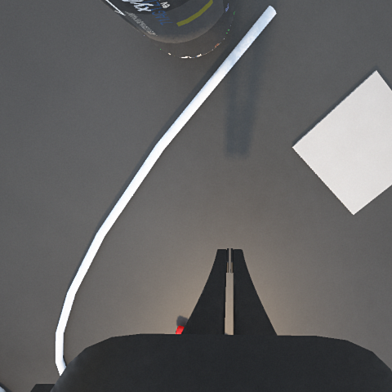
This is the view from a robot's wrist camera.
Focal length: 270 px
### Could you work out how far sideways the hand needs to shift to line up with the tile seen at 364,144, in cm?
8.1 right

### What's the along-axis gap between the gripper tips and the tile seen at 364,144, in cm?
3.0

